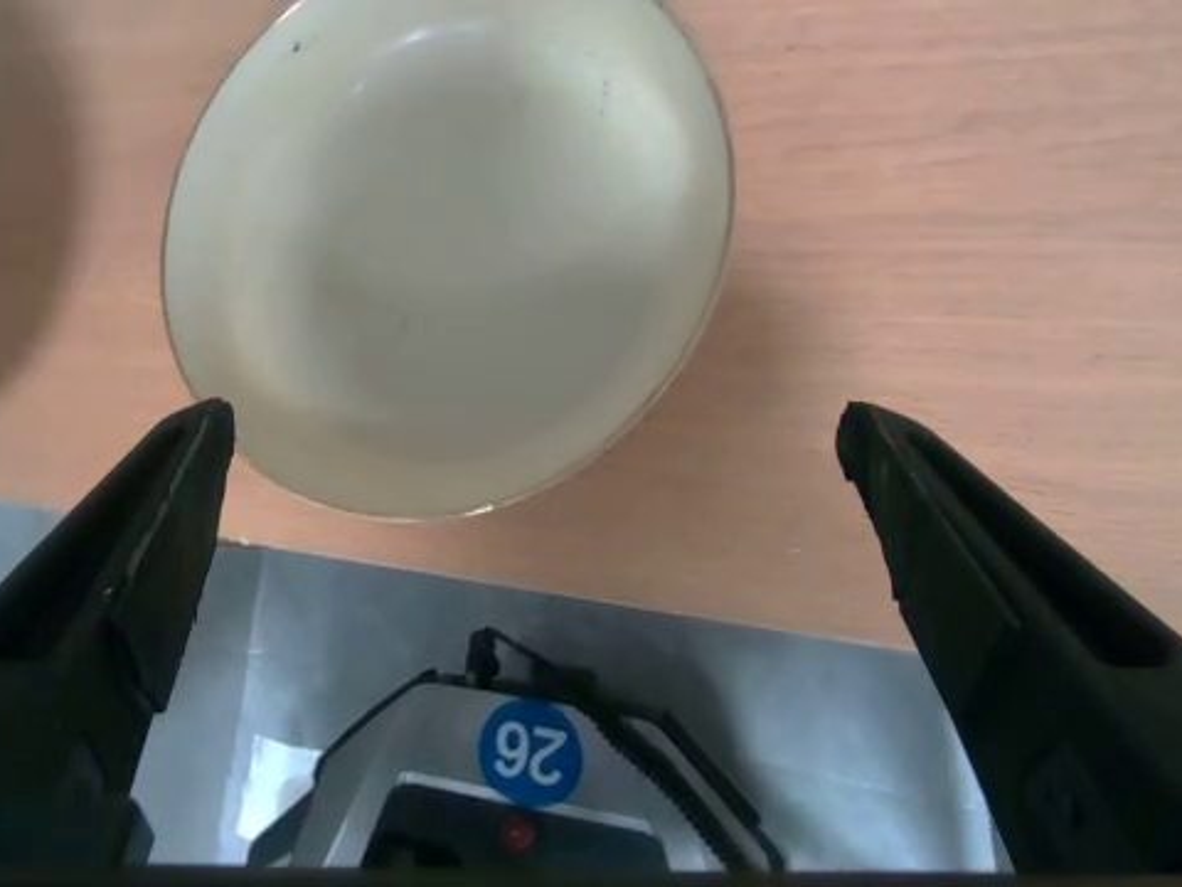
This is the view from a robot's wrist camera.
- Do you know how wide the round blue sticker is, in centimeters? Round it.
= 10
